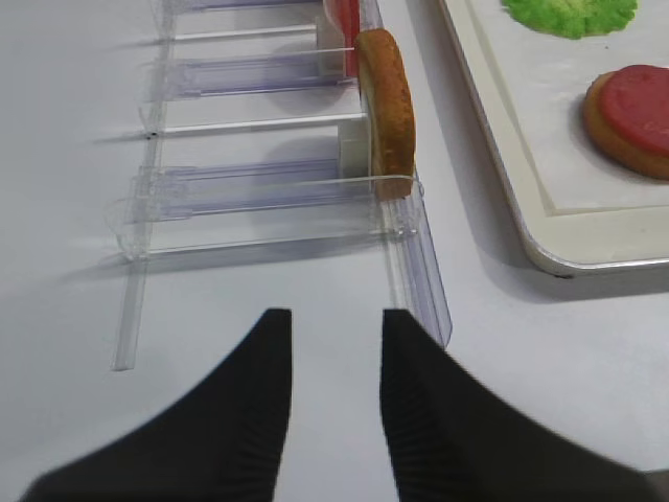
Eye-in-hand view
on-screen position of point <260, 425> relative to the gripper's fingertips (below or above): Below
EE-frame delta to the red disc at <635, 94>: Right by 8.1 inches; up by 1.0 inches; forward by 10.1 inches
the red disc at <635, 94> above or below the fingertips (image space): Above
